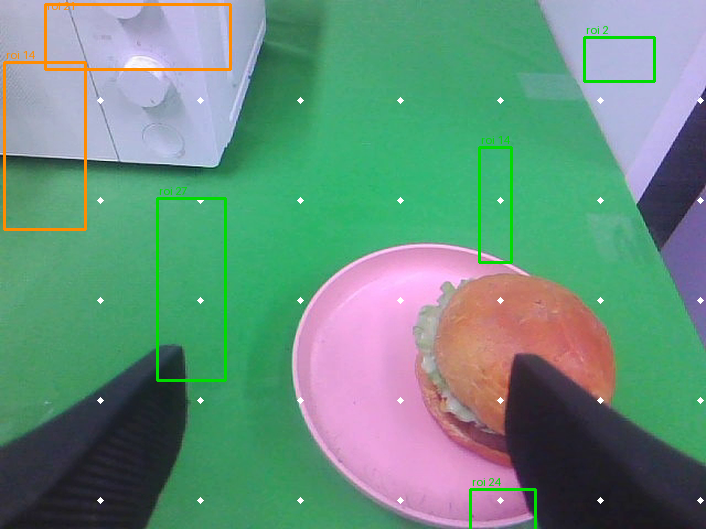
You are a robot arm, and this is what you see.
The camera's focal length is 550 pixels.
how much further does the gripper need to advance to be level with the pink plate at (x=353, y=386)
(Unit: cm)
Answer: roughly 22.0 cm
